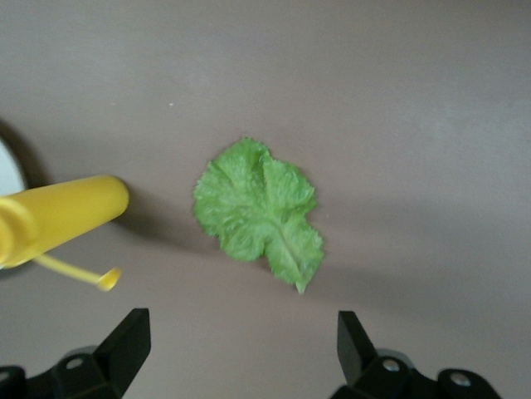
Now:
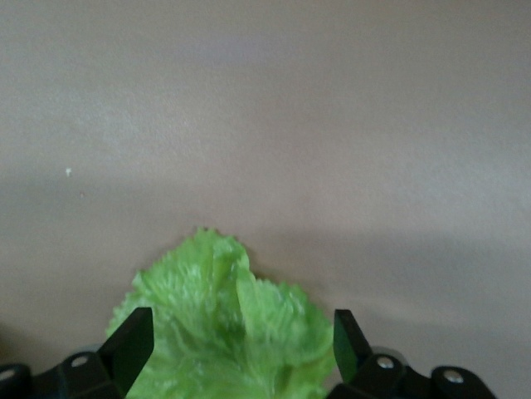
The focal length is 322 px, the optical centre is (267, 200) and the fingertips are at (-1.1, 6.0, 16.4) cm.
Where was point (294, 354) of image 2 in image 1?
[291, 200]
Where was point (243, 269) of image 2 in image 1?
[266, 156]
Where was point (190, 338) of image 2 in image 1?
[238, 194]
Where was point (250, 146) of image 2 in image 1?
[270, 92]
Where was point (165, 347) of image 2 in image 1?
[225, 199]
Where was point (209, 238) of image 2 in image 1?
[248, 142]
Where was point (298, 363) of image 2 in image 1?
[293, 205]
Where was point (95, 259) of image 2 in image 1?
[186, 153]
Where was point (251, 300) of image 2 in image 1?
[270, 171]
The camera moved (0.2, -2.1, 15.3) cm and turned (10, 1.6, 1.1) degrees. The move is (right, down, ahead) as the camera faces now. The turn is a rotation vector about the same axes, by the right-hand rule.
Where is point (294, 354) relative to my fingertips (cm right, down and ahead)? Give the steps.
Same point in image 1: (291, 200)
Lens distortion: small
With the camera's turn undone = (291, 200) rotated by (-10, -1.6, -1.1) degrees = (283, 256)
Disparity in y = 256 - 354 = -98 px
Pixels from centre = 256 - 200 = 56 px
Depth = (focal length · move down - pixels from centre · move ahead) / disparity = (322 · (-2.1) - 56 · 15.3) / (-98) = (-676.2 - 856.8) / (-98) = -1533 / (-98) = 15.6 cm
Right of the camera = (x - centre x) · depth / focal length = (294 - 267) · 15.6 / 322 = 1.3 cm
Down from the camera = (y - centre y) · depth / focal length = (354 - 200) · 15.6 / 322 = 7.5 cm
Offset = (right, down, depth) - fingertips = (1.3, 7.5, 15.6) - (-1.1, 6.0, 16.4) = (2.4, 1.5, -0.8) cm
Would closing now pinch that exact spot? maybe
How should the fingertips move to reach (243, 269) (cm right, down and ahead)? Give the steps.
Same point in image 1: (266, 156)
Lens distortion: small
With the camera's turn undone = (266, 156) rotated by (-10, -1.6, -1.1) degrees = (257, 213)
Disparity in y = 213 - 269 = -56 px
Pixels from centre = 213 - 200 = 13 px
Depth = (focal length · move down - pixels from centre · move ahead) / disparity = (322 · (-2.1) - 13 · 15.3) / (-56) = (-676.2 - 198.9) / (-56) = -875.1 / (-56) = 15.6 cm
Right of the camera = (x - centre x) · depth / focal length = (243 - 267) · 15.6 / 322 = -1.2 cm
Down from the camera = (y - centre y) · depth / focal length = (269 - 200) · 15.6 / 322 = 3.3 cm
Offset = (right, down, depth) - fingertips = (-1.2, 3.3, 15.6) - (-1.1, 6.0, 16.4) = (-0.1, -2.7, -0.8) cm
Would closing now pinch that exact spot? no
